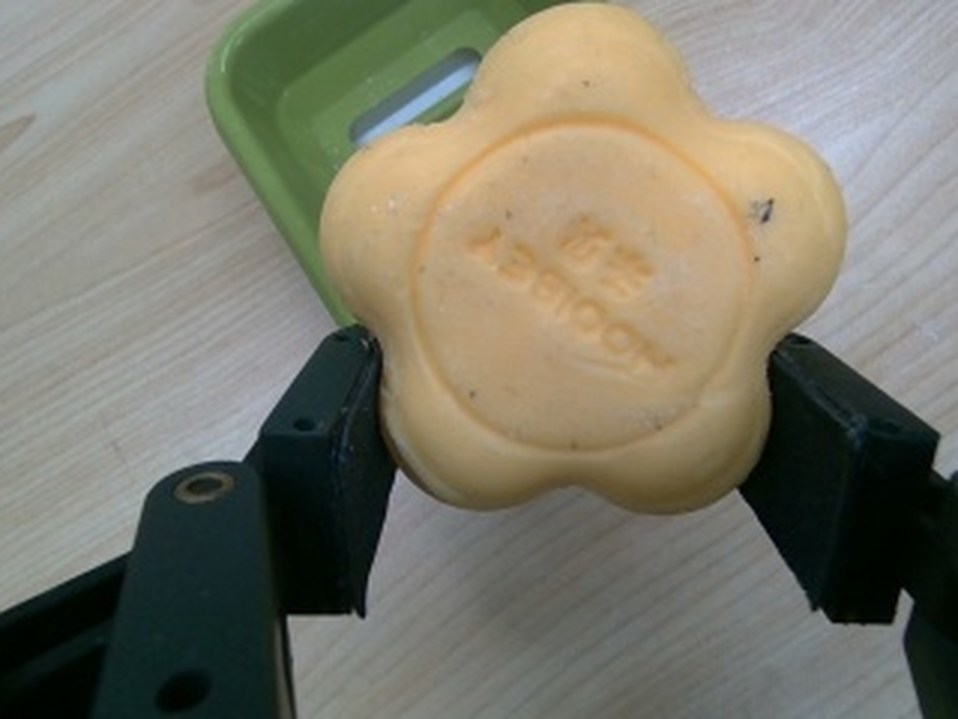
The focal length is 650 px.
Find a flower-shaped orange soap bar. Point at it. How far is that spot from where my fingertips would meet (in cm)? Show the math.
Where the fingertips would meet: at (555, 371), depth ~ 11.2 cm
Flower-shaped orange soap bar: at (582, 238), depth ~ 6.4 cm
Ahead = object depth - fingertip depth = 6.4 - 11.2 = -4.8 cm
Right of the fingertips ~ -0.2 cm
Down from the fingertips ~ -1.4 cm
Total distance = sqrt(ahead**2 + right**2 + down**2) = sqrt((-4.8)**2 + (-0.2)**2 + (-1.4)**2) = 5.0 cm
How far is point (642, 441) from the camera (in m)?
0.068
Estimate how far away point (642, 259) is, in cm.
6.5
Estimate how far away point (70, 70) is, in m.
0.209
